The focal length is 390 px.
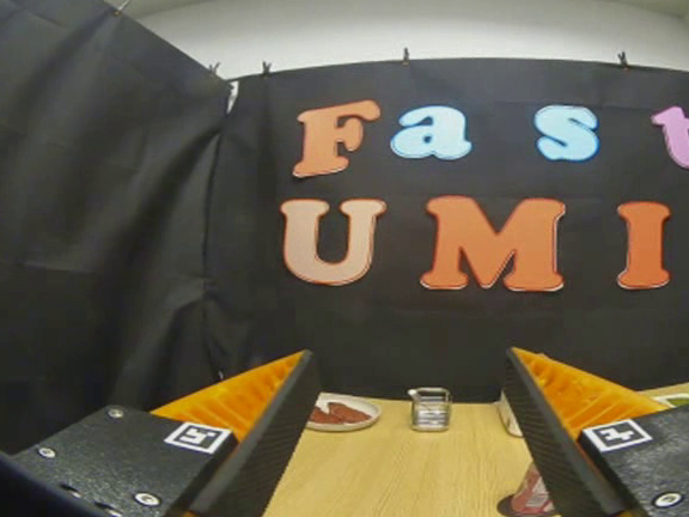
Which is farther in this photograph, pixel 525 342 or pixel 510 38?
pixel 510 38

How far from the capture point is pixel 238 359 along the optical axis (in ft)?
3.891

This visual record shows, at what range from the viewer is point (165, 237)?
1118mm

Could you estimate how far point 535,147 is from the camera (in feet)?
3.230

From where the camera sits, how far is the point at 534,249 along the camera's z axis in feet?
3.186

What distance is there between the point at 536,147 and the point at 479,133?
6.97 inches

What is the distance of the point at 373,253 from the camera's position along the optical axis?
109.0cm

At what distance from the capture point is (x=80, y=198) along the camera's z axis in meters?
0.832

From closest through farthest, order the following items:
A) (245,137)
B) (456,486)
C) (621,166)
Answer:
(456,486) → (621,166) → (245,137)

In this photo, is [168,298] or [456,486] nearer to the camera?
[456,486]

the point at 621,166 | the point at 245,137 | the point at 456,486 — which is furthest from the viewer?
the point at 245,137

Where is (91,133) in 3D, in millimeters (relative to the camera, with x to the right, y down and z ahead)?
(-683, -344, 826)

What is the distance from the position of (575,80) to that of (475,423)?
1.188m

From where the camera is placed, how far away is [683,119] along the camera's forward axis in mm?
839

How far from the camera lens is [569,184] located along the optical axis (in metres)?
0.952

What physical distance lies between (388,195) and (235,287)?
1.875ft

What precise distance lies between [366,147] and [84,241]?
858mm

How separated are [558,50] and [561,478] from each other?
189.6 centimetres

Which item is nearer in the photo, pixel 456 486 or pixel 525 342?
pixel 456 486

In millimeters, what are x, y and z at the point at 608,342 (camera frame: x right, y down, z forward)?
(719, 295, 895)

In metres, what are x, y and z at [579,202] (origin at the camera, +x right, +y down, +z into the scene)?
(0.653, -0.167, 0.943)

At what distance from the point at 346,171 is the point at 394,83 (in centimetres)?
36.8

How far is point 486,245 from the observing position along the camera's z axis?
100.7 centimetres
